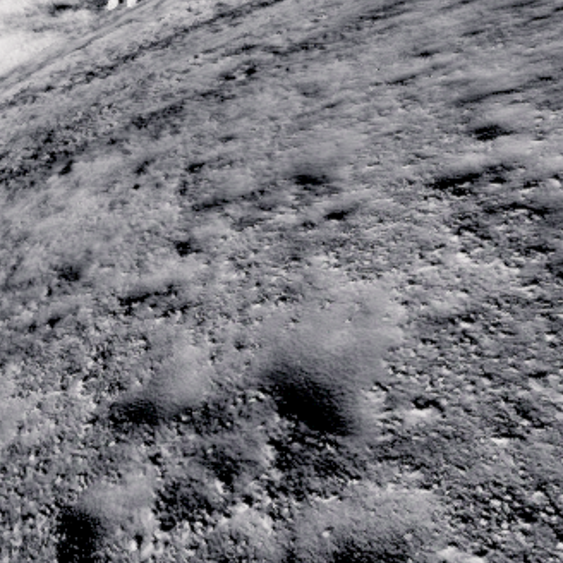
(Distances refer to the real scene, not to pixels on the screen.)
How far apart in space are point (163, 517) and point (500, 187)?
4.21 metres

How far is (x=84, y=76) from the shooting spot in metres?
35.4

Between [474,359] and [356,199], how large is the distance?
3.11m

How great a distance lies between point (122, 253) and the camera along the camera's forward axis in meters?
8.44

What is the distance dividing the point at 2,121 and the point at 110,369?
34.5m

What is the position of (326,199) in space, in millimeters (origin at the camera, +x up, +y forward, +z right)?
(1047, 6856, 584)

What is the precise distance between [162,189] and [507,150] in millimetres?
6299

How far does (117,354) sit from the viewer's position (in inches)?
242

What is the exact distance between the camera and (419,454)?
3440 mm

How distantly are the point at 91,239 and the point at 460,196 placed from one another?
650 centimetres

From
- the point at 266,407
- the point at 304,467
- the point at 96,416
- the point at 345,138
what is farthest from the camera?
the point at 345,138

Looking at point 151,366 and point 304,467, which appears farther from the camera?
point 151,366

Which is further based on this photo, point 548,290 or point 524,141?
point 524,141

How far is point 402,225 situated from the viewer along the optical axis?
18.5 ft

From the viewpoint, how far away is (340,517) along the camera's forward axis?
3346mm

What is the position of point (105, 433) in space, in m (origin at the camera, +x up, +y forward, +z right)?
(-1.36, 5.12, -1.58)

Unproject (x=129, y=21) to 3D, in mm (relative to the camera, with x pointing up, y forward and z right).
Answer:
(27574, 57114, -15933)

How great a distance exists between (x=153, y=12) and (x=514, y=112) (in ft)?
172

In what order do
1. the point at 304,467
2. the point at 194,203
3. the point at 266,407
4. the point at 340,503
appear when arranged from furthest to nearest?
the point at 194,203, the point at 266,407, the point at 304,467, the point at 340,503

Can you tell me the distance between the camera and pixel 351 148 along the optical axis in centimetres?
781

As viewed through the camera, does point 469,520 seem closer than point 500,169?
Yes

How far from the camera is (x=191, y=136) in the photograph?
12219 mm

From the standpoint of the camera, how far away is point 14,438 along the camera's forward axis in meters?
5.74
